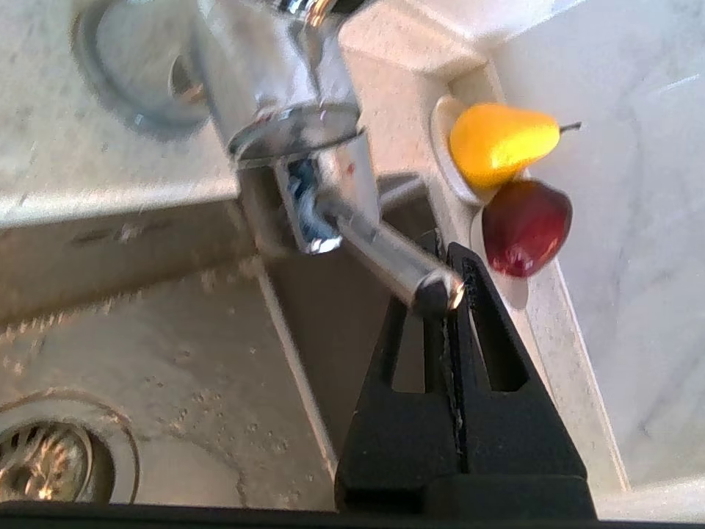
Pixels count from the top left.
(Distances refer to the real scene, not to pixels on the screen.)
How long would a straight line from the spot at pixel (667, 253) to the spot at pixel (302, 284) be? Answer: approx. 14.7 inches
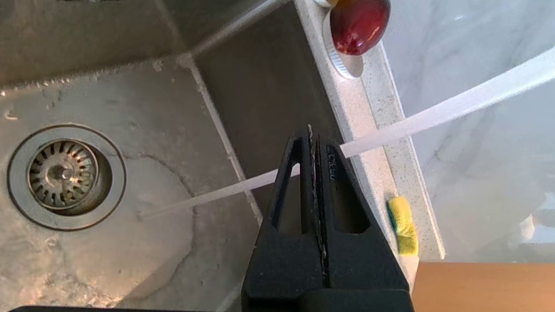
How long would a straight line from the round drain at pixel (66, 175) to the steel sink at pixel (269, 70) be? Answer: approx. 11.9 inches
